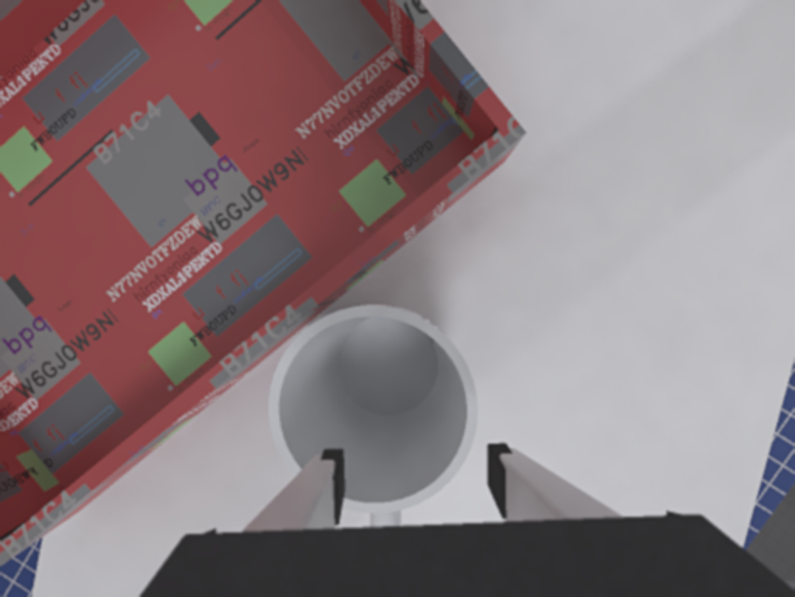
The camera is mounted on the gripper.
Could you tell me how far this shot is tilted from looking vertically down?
4 deg.
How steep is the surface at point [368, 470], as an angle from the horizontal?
86 deg.
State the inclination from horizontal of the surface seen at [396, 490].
88 deg.
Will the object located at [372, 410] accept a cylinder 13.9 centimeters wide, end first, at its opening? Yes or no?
No.
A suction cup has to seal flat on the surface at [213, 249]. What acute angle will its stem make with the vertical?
0 deg.
